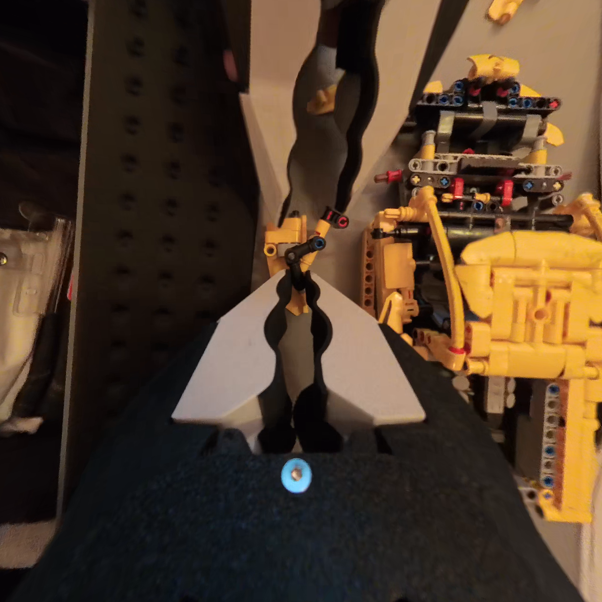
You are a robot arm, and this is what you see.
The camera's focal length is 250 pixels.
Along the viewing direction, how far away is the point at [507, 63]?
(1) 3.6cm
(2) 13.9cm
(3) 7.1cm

2

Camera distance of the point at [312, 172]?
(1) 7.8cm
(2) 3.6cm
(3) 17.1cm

3

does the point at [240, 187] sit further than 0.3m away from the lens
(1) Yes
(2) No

2

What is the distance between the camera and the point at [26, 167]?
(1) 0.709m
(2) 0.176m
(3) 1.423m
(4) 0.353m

2

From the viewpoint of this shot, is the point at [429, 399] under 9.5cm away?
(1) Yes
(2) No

1

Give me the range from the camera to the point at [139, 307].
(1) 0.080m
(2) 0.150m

2

